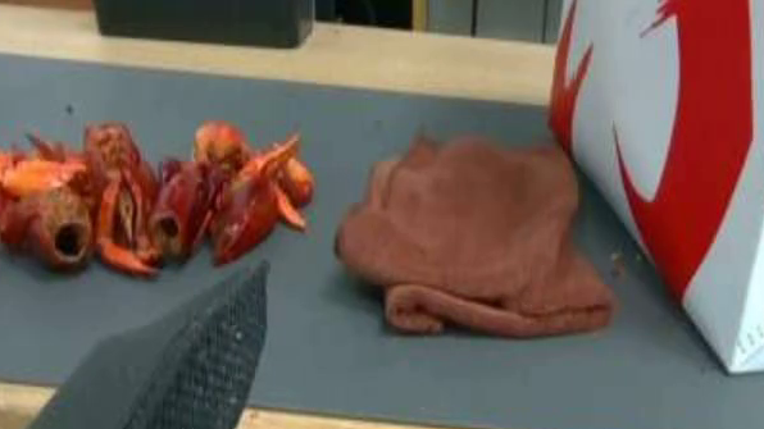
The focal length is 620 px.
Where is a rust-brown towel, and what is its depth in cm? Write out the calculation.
Position in the image: (459, 226)
Endpoints: (337, 236), (569, 236)
Apparent size = 569 - 337 = 232 px
Actual size ~ 12.6 cm
Depth = focal length * actual size / apparent size = 620 * 12.6 / 232 = 33.7 cm
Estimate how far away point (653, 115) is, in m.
0.340
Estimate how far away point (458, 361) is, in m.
0.288
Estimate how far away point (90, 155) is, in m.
0.328
